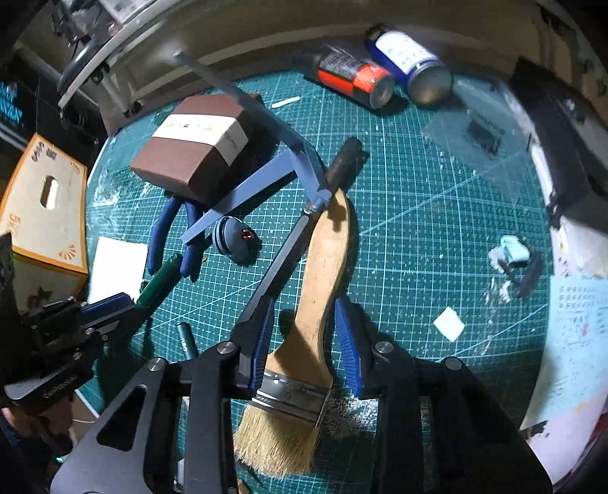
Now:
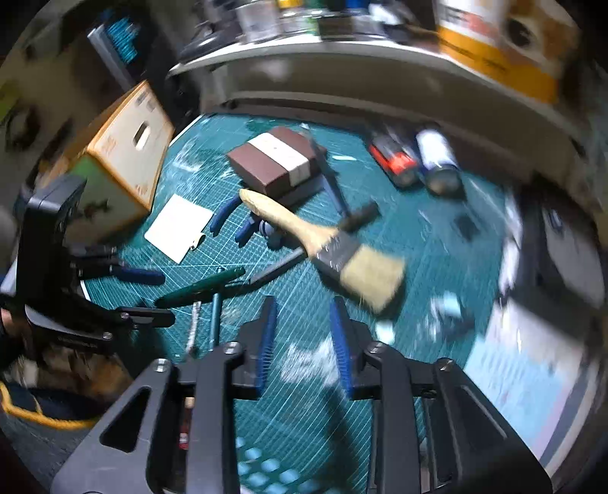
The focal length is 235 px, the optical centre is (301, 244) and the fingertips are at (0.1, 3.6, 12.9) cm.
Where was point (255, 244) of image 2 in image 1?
[212, 268]
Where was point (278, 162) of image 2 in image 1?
[196, 140]
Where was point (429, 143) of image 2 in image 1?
[393, 44]
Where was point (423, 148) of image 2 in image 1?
[388, 51]
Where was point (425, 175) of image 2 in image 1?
[404, 84]
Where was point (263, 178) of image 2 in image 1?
[184, 173]
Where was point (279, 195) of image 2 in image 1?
[217, 181]
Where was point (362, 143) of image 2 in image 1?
[304, 77]
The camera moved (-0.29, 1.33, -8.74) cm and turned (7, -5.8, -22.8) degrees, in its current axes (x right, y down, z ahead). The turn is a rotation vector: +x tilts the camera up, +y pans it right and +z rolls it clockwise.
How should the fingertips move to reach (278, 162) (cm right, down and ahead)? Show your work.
Match in image 1: (196, 140)
Lens distortion: too large to triangulate
Depth ~ 23.9 cm
Right of the camera ~ -2.5 cm
Down from the camera ~ -8.8 cm
From the fingertips = (right, down, depth) - fingertips = (-2.5, -8.8, 23.9) - (0.1, 3.6, 12.9) = (-2.6, -12.4, 11.0) cm
Between the fingers? no
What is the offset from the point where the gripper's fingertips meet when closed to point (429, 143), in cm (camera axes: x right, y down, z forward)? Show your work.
Match in image 1: (393, 44)
Lens distortion: too large to triangulate
Depth ~ 21.9 cm
Right of the camera ~ 14.4 cm
Down from the camera ~ -11.5 cm
From the fingertips = (right, down, depth) - fingertips = (14.4, -11.5, 21.9) - (0.1, 3.6, 12.9) = (14.3, -15.1, 9.0) cm
Between the fingers? no
